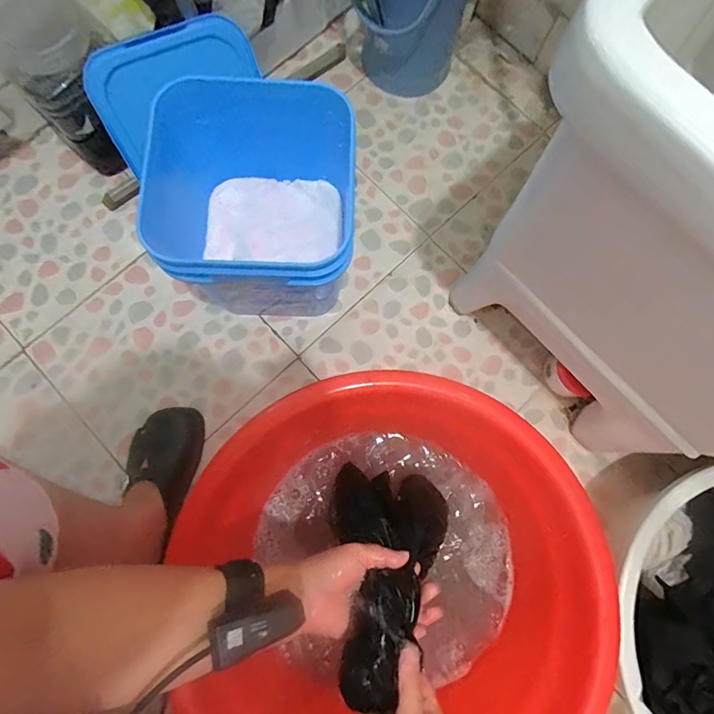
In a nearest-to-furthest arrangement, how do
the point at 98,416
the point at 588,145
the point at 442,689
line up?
1. the point at 588,145
2. the point at 442,689
3. the point at 98,416

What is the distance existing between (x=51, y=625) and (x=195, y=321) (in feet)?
1.573

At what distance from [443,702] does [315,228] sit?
0.687 meters

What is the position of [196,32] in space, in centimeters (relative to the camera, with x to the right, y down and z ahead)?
(-21.5, -43.3, 56.0)

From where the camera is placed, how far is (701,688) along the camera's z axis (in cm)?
42.9

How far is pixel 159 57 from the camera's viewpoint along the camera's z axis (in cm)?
59.9

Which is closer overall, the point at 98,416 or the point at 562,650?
the point at 562,650

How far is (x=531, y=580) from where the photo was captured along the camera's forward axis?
547 millimetres

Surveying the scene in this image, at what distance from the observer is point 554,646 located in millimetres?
486

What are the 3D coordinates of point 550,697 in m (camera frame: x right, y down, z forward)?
(0.213, 0.375, 0.462)

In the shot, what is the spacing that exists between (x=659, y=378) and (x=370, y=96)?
689 millimetres

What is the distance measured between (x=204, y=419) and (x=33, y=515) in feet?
1.076

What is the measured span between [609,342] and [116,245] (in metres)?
0.782

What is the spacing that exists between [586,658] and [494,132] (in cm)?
81.2

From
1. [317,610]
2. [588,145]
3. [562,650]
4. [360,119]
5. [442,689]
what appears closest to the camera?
[588,145]

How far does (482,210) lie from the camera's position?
0.738 m

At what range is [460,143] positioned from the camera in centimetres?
77.2

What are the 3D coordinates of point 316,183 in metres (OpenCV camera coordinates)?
(-0.064, -0.274, 0.663)

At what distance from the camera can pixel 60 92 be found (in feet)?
1.894

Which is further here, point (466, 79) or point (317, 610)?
point (466, 79)

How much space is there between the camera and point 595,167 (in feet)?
1.112

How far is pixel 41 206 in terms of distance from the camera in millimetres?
758

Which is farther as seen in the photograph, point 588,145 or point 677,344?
point 677,344
